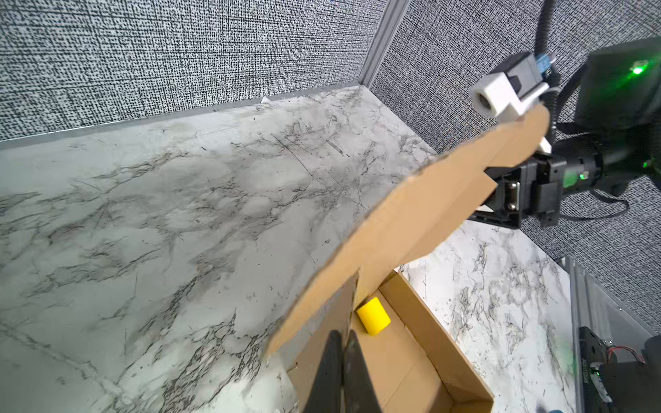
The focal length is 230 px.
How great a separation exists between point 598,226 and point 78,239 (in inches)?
36.28

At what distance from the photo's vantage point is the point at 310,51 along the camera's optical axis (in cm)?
51.3

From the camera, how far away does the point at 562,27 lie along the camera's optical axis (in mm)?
460

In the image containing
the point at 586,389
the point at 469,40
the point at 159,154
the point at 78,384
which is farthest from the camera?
the point at 469,40

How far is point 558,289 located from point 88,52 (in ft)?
2.854

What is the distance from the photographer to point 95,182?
0.846ft

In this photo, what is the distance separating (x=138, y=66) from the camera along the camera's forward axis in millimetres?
313

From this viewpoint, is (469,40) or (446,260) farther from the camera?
(469,40)

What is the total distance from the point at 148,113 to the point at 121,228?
202mm

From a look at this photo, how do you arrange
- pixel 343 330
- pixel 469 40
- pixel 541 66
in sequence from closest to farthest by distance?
pixel 343 330 < pixel 541 66 < pixel 469 40

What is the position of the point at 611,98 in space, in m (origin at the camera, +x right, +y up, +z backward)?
(0.243, 0.095, -0.207)

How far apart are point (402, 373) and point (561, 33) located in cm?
66.2

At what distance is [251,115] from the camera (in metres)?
0.420

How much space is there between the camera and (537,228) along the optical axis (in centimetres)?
61.8

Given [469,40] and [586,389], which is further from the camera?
[469,40]

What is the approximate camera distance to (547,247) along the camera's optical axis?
24.52 inches

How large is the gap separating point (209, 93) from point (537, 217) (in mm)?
499

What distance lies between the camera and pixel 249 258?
0.278 m

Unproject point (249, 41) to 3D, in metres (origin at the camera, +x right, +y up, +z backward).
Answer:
(-0.158, 0.278, -0.402)

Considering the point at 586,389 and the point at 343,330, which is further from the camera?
the point at 586,389

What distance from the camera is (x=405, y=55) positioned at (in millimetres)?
646

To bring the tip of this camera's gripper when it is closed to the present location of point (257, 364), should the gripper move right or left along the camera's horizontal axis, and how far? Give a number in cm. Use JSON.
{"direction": "left", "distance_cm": 8.0}

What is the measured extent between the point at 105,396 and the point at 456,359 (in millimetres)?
317

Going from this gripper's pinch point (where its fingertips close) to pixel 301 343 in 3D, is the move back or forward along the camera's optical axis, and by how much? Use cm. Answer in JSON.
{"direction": "forward", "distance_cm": 15.6}

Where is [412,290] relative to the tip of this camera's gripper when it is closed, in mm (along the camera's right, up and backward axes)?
(85, -34, -175)

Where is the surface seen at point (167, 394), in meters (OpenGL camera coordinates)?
(-0.144, -0.141, -0.191)

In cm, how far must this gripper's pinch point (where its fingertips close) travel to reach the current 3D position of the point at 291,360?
17.8
